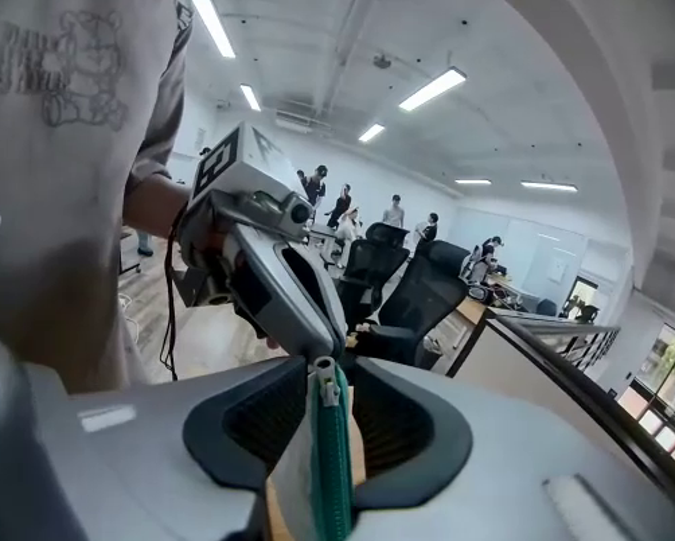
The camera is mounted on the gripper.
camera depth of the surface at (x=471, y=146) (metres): 4.08
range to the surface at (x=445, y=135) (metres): 4.10
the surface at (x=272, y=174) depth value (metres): 0.15
